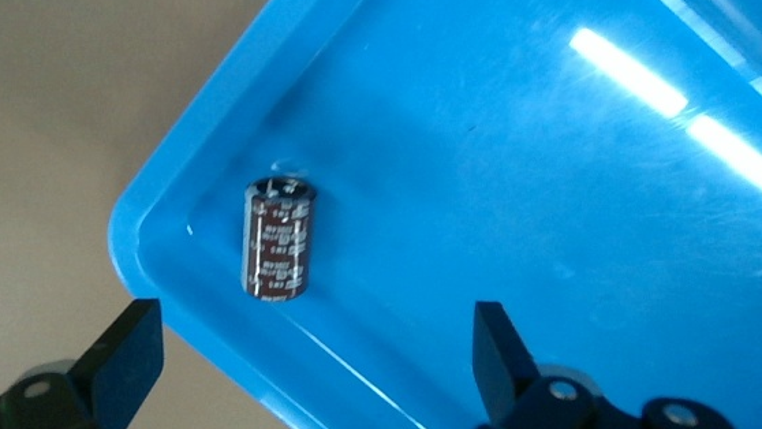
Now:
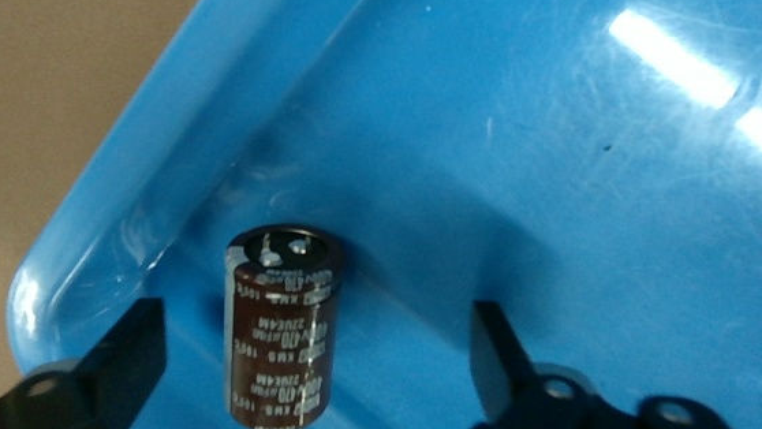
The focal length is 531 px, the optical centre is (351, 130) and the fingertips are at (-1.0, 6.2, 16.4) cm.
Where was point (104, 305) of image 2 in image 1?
[165, 230]
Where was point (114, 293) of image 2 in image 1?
[171, 222]
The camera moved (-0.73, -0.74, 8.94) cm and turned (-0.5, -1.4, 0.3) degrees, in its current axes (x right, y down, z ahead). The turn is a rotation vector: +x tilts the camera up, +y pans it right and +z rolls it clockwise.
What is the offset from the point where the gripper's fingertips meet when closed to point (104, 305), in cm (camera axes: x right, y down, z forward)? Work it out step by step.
Same point in image 1: (165, 230)
Lens distortion: small
With the camera's turn undone = (165, 230) rotated by (0.5, 1.4, -0.3) degrees = (180, 225)
Disparity in y = 225 - 305 = -80 px
Pixels from centre = 225 - 130 = 95 px
Depth = (focal length * move down - pixels from centre * move ahead) / disparity = (531 * (-0.74) - 95 * 8.94) / (-80) = (-392.94 - 849.3) / (-80) = -1242.24 / (-80) = 15.5 cm
Right of the camera = (x - centre x) * depth / focal length = (104 - 351) * 15.5 / 531 = -7.2 cm
Down from the camera = (y - centre y) * depth / focal length = (305 - 130) * 15.5 / 531 = 5.1 cm
From the fingertips = (right, down, depth) - fingertips = (-7.2, 5.1, 15.5) - (-1.0, 6.2, 16.4) = (-6.2, -1.1, -0.9) cm
Would the fingertips close on that exact spot? no
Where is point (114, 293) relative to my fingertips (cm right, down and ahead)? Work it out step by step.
Same point in image 1: (171, 222)
Lens distortion: small
With the camera's turn undone = (171, 222) rotated by (0.5, 1.4, -0.3) degrees = (186, 217)
Disparity in y = 217 - 293 = -76 px
Pixels from centre = 217 - 130 = 87 px
Depth = (focal length * move down - pixels from centre * move ahead) / disparity = (531 * (-0.74) - 87 * 8.94) / (-76) = (-392.94 - 777.78) / (-76) = -1170.72 / (-76) = 15.4 cm
Right of the camera = (x - centre x) * depth / focal length = (114 - 351) * 15.4 / 531 = -6.9 cm
Down from the camera = (y - centre y) * depth / focal length = (293 - 130) * 15.4 / 531 = 4.7 cm
From the fingertips = (right, down, depth) - fingertips = (-6.9, 4.7, 15.4) - (-1.0, 6.2, 16.4) = (-5.9, -1.5, -1.0) cm
Would the fingertips close on that exact spot? no
